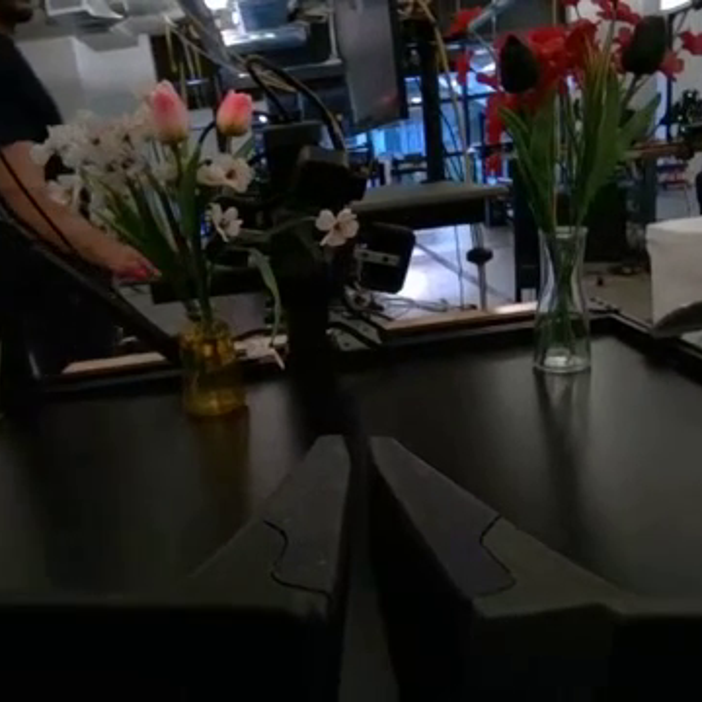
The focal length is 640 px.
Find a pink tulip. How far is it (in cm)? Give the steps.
Location: (170, 117)
Opposite edges: (164, 83), (174, 142)
Span in the image = √((174 - 164)² + (142 - 83)²) = 60 px
Actual span ≈ 4.6 cm
Depth = focal length · actual span / span in the image = 640 · 4.6 / 60 = 49.1 cm
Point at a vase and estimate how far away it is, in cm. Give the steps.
Location: (213, 392)
Opposite edges: (183, 369), (237, 365)
Span in the image = √((237 - 183)² + (369 - 365)²) = 54 px
Actual span ≈ 5.7 cm
Depth = focal length · actual span / span in the image = 640 · 5.7 / 54 = 67.6 cm
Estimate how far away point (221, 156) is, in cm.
54.0
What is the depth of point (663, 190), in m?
4.831
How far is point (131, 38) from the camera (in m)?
5.905
